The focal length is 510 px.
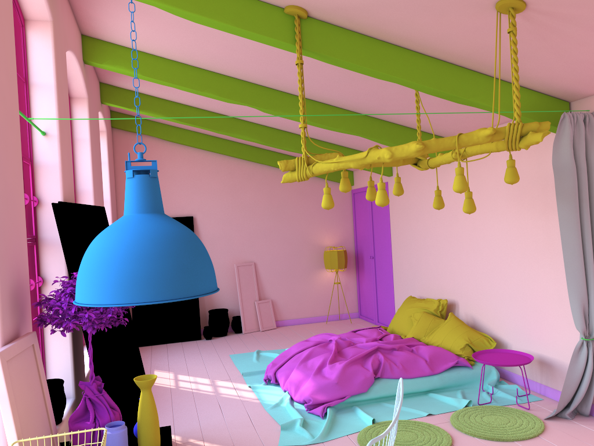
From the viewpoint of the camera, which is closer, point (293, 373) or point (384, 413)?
point (384, 413)

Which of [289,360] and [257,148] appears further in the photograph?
[257,148]

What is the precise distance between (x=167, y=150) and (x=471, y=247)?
18.6 ft

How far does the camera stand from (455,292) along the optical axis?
6923mm

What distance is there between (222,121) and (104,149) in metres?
1.98

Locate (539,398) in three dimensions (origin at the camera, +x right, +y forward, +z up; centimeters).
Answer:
(250, 530, -175)

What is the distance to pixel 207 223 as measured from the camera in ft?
31.4

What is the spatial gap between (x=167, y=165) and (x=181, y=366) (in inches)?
149

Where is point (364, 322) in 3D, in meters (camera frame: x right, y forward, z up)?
(1.30, 9.90, -1.79)

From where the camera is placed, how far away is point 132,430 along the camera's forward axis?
417 cm

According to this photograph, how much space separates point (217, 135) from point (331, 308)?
4.00m

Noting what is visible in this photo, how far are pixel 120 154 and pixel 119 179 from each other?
0.45 m

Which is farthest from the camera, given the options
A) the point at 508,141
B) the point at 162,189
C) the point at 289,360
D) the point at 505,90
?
the point at 162,189

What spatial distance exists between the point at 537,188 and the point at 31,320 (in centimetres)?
477

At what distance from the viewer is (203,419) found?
17.3 ft

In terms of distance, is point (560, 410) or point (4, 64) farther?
point (560, 410)

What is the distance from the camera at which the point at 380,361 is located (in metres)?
5.69

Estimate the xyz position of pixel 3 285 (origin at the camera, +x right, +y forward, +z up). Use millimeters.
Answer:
(-1299, 2274, -249)

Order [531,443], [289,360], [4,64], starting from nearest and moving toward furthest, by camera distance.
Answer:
[4,64] < [531,443] < [289,360]

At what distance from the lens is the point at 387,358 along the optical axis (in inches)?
229

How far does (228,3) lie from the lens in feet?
13.1

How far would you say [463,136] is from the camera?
136 inches

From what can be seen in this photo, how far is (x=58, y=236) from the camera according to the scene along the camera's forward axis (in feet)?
12.9
